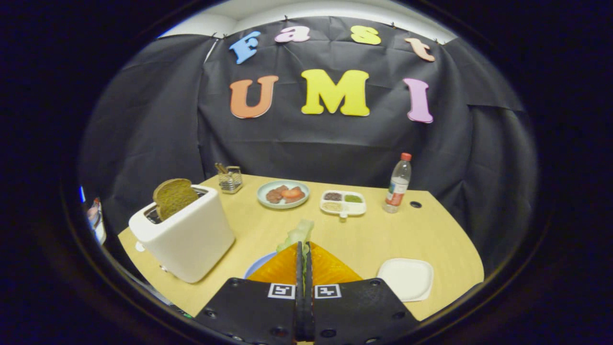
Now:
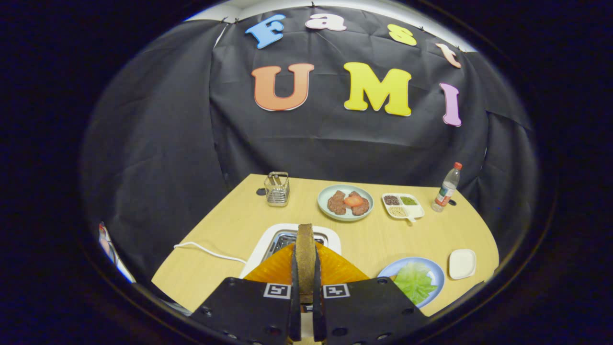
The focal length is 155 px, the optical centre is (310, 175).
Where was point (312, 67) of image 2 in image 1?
[276, 78]
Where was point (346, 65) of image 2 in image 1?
[303, 73]
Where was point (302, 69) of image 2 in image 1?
[268, 80]
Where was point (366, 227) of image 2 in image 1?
[290, 217]
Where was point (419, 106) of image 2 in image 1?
[380, 105]
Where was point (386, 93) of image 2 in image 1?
[341, 95]
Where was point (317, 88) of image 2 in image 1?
[280, 97]
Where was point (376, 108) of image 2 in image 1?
[332, 110]
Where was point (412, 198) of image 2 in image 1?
[360, 196]
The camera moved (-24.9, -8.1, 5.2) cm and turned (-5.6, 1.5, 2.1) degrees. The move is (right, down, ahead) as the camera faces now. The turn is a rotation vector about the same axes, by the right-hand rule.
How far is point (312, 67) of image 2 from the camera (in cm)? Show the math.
Same point in image 1: (276, 78)
Lens distortion: too large to triangulate
Depth by eye ≈ 58.9 cm
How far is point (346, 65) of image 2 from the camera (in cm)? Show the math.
Same point in image 1: (303, 73)
Lens distortion: too large to triangulate
Depth by eye ≈ 56.2 cm
